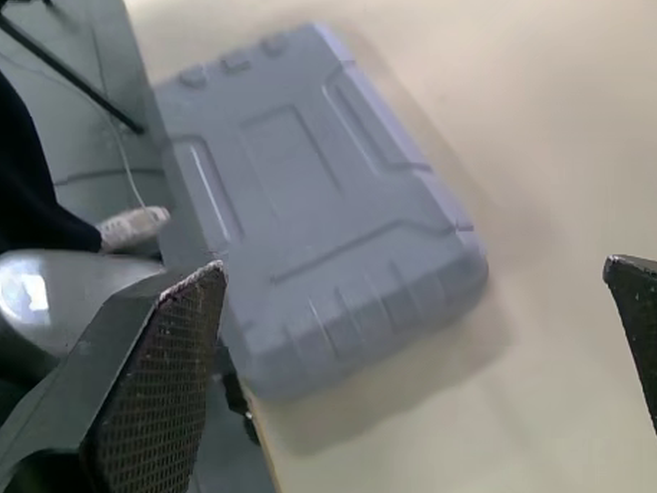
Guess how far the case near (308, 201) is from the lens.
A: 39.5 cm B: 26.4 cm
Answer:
B
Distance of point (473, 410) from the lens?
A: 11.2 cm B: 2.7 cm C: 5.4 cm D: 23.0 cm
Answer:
D
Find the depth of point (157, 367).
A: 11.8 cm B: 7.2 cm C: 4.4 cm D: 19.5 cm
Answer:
B
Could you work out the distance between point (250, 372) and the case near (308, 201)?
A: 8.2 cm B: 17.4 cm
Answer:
A
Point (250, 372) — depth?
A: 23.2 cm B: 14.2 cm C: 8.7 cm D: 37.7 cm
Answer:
A
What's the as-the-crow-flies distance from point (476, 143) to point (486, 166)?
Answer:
1.7 cm
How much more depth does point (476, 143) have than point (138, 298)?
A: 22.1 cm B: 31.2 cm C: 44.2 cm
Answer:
A
